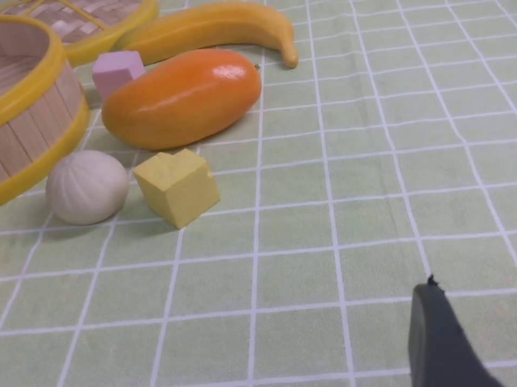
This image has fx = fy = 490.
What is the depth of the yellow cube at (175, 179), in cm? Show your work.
Actual span: about 4.7 cm
Edge pixels: (162, 152), (195, 218)
Apparent span = sqrt((195 - 162)^2 + (218 - 152)^2) = 74 px
Depth = focal length * actual span / apparent span = 490 * 4.7 / 74 = 31.1 cm
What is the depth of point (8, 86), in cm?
42.5
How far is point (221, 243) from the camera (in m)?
0.298
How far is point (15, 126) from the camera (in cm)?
33.7
